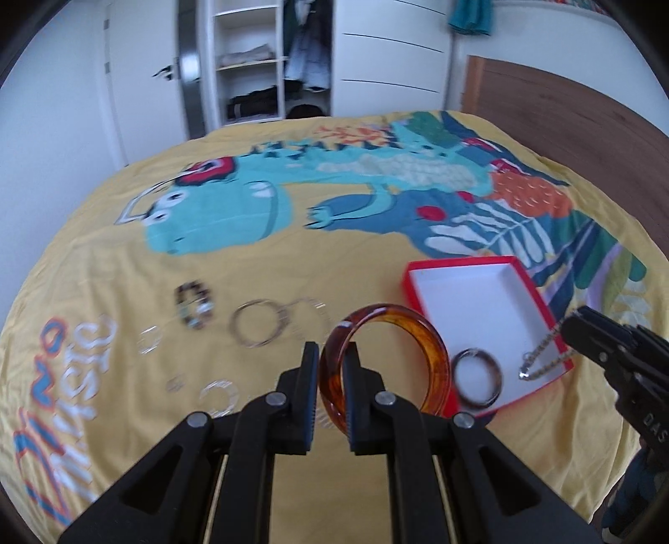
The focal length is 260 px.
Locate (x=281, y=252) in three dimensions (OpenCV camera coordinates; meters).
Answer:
(-0.074, -0.046, 0.382)

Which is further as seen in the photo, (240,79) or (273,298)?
(240,79)

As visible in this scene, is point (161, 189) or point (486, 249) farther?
point (161, 189)

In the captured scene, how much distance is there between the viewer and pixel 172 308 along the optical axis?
310 mm

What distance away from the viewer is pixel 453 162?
67.2cm

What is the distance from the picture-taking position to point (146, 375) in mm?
241

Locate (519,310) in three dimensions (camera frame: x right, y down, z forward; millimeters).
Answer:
(289, 43, 314)

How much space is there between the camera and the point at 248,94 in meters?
1.19

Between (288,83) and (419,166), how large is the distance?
3.509 ft

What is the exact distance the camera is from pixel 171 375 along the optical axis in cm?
24.9

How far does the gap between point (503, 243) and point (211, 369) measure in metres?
0.52

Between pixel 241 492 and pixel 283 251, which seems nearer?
pixel 241 492

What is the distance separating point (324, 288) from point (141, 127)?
2.05m

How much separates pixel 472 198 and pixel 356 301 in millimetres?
430

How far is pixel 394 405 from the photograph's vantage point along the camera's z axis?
7.3 centimetres

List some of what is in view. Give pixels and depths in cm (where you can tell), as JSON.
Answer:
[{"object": "yellow bedspread", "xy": [126, 268], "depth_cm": 35.5}, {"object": "dark ring bracelet", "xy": [477, 379]}, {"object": "silver bangle", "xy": [256, 329]}, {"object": "amber bangle", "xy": [435, 360]}, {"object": "red box", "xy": [473, 264], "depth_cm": 33.8}, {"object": "bead bracelet", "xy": [193, 308]}]

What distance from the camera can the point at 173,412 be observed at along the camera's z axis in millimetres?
218

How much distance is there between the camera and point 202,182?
22.31 inches
